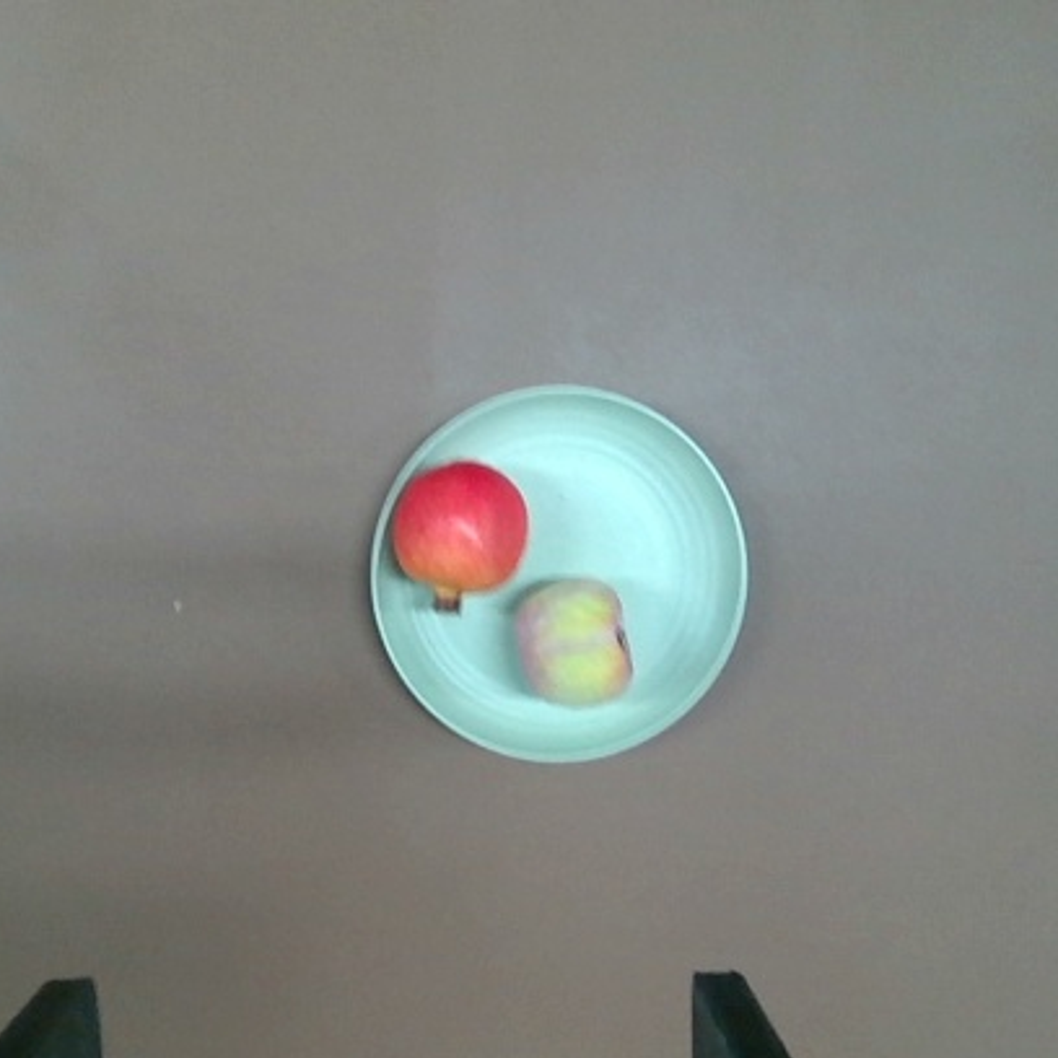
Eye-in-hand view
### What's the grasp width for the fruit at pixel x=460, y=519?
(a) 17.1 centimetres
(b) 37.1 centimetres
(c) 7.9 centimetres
c

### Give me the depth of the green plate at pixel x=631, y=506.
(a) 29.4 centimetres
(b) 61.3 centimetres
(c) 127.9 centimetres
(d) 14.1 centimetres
b

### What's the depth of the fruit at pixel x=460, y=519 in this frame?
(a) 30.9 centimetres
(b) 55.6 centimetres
b

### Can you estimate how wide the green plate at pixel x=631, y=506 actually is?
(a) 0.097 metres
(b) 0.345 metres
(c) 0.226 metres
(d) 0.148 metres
c

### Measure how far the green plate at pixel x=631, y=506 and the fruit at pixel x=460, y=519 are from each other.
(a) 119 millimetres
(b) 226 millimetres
a

